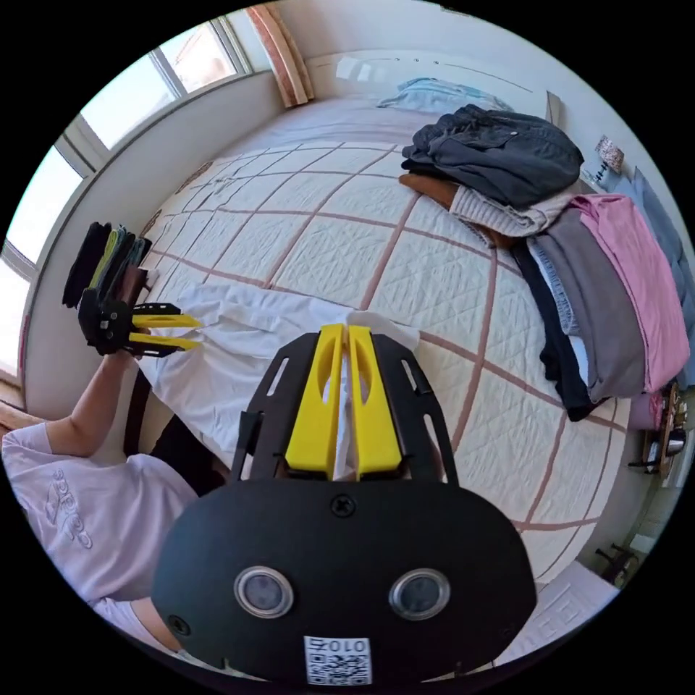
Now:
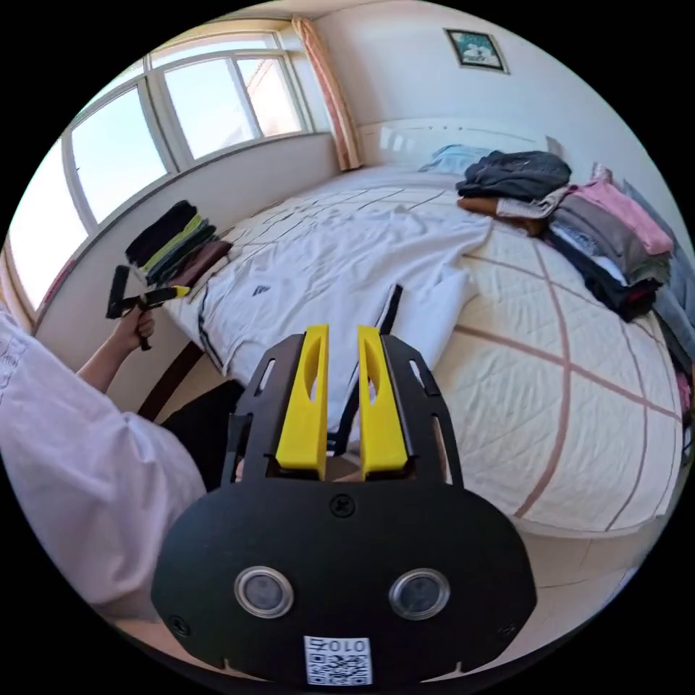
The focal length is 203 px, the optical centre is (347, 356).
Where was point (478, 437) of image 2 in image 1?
hidden
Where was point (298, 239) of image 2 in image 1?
[201, 263]
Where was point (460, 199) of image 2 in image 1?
[404, 174]
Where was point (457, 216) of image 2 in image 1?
[393, 208]
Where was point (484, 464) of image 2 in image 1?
hidden
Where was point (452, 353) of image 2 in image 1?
hidden
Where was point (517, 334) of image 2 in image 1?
hidden
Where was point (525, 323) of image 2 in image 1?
hidden
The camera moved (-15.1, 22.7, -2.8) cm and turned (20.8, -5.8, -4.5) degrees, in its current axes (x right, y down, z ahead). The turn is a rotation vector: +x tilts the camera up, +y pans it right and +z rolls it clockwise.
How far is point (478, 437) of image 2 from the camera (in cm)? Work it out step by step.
In image 1: hidden, so can't triangulate
Depth by eye ≈ 15.5 cm
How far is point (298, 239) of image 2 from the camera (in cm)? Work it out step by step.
In image 1: (201, 263)
Lens distortion: too large to triangulate
Depth by eye ≈ 48.4 cm
